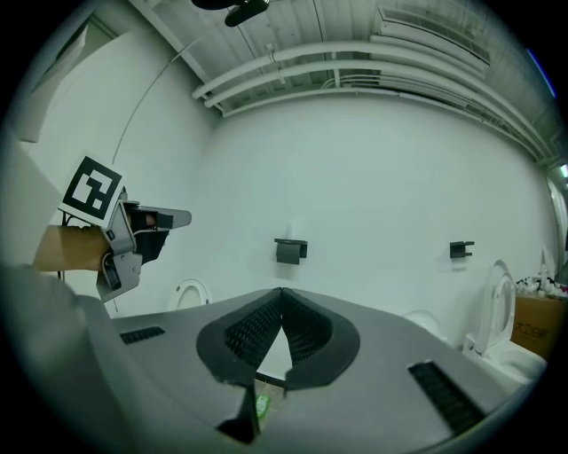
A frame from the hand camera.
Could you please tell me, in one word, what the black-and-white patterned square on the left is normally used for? Tracking
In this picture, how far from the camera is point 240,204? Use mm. 1001
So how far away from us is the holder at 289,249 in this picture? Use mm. 725
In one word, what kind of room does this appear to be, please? Bathroom
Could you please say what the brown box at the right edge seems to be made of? It seems to be made of cardboard.
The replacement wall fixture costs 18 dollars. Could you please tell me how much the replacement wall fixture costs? The replacement wall fixture costs 18 dollars.
